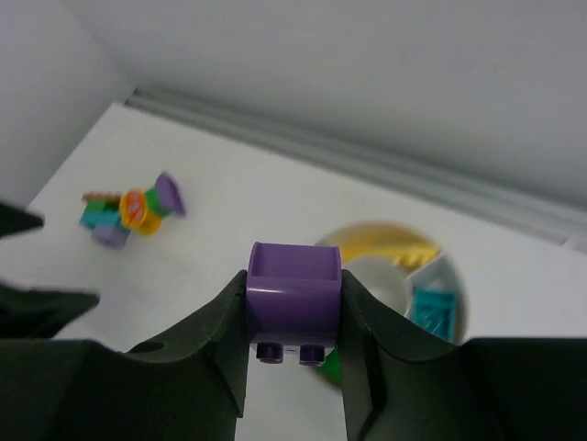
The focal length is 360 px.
[INFO] distance from camera to the surface at (49, 219): 56.8 cm
[INFO] line length the surface at (127, 58) to the surface at (482, 36): 60.8 cm
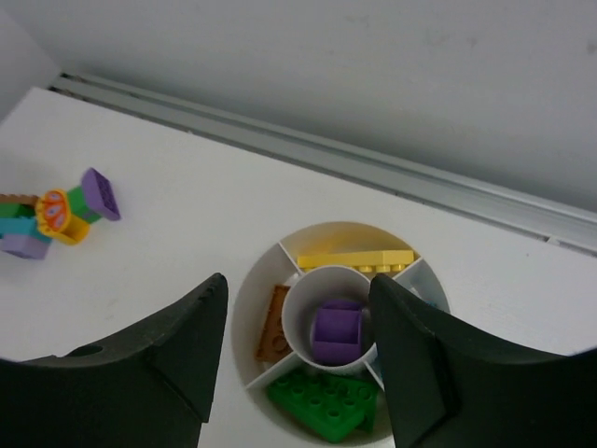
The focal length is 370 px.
[INFO] distance from camera to the surface at (18, 112): 54.7 cm
[INFO] line length the surface at (207, 65) to the surface at (88, 145): 19.6 cm
